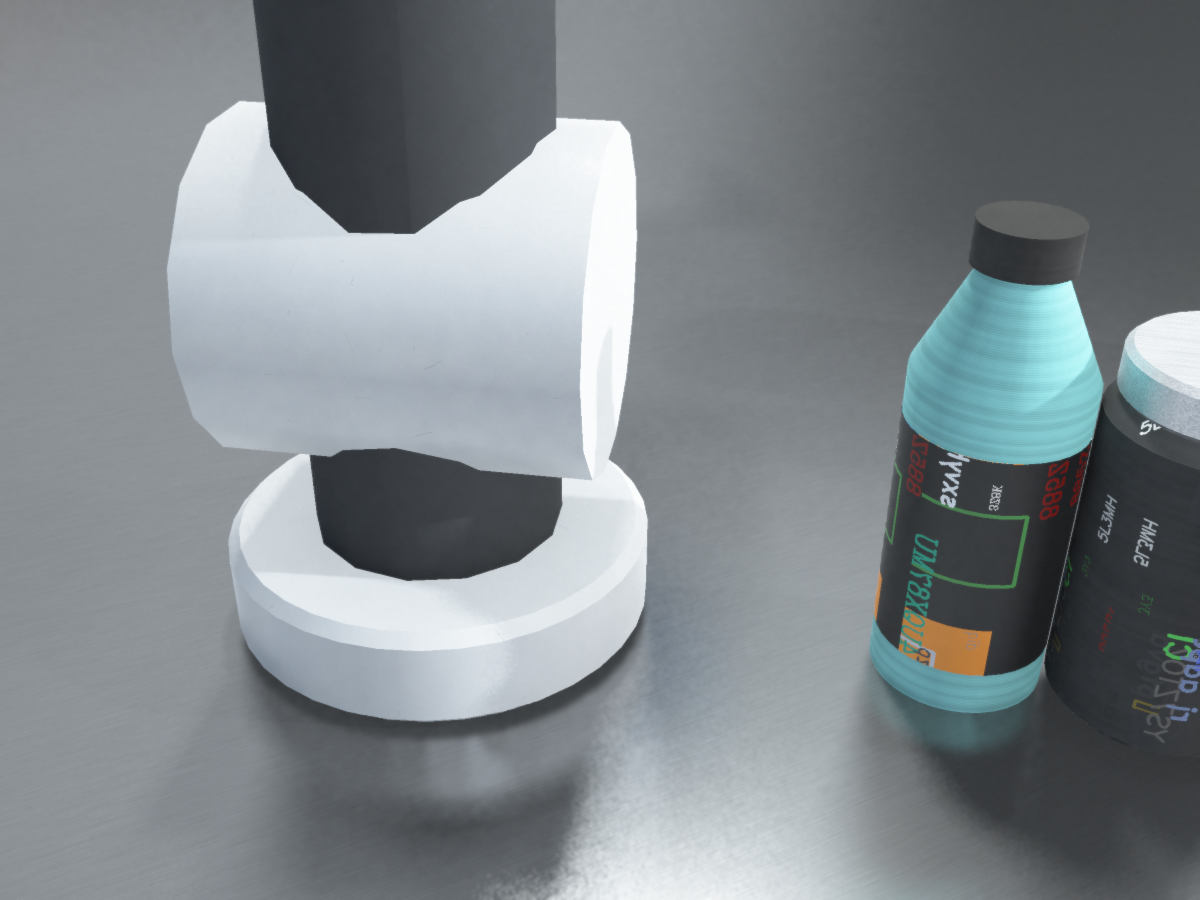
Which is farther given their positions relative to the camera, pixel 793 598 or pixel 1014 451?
pixel 793 598

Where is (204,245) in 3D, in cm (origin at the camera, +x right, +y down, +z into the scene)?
(-10.8, -5.6, 36.1)

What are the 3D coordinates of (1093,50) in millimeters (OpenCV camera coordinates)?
(433, -350, 1157)

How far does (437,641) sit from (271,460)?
0.184 m

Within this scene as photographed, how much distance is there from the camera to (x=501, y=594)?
40.6 cm

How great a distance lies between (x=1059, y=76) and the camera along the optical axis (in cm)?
108.0

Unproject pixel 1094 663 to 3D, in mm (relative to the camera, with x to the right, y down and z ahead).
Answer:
(147, 63, 391)

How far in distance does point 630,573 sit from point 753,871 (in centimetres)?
10.6

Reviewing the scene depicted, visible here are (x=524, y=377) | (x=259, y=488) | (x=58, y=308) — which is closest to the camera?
(x=524, y=377)

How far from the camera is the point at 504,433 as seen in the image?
37.0cm

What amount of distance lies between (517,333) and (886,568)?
0.145 metres

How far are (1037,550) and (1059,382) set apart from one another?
2.10 inches

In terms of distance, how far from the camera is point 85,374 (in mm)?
609

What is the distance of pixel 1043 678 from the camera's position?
427 millimetres

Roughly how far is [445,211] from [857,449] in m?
0.257

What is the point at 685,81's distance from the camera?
41.73 inches

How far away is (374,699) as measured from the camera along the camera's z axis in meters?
0.400

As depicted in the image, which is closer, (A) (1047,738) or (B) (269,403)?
(B) (269,403)

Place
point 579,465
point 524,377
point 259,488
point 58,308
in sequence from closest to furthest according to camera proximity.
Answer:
1. point 524,377
2. point 579,465
3. point 259,488
4. point 58,308

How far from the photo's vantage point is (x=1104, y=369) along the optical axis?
61.9 centimetres

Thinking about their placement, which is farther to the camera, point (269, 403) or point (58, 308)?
point (58, 308)

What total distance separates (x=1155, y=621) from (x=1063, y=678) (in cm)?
4.4

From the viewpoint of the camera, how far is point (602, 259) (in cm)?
37.3
